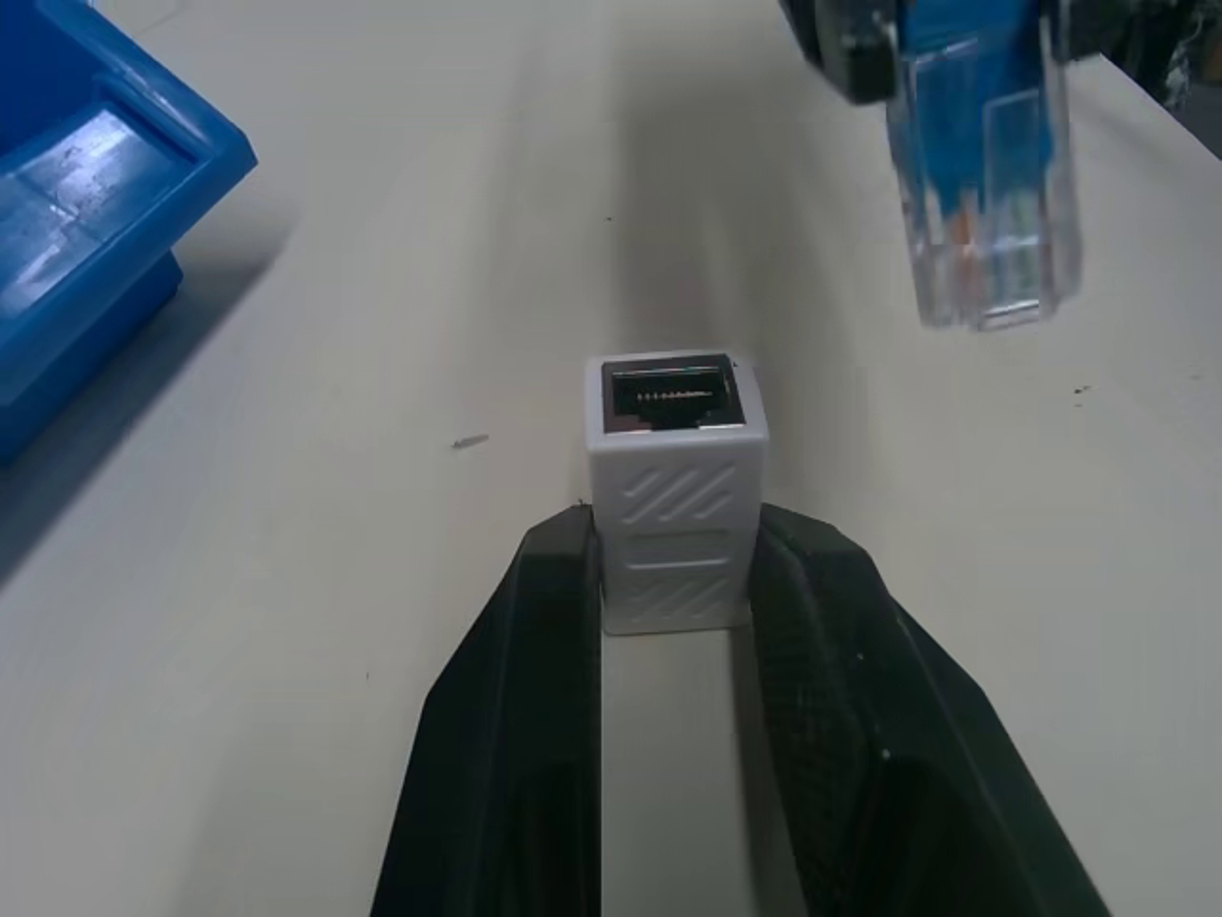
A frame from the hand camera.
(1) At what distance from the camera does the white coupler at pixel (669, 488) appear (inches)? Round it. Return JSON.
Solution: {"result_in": 3}
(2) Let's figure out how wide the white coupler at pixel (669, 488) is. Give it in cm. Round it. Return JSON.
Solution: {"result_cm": 2}
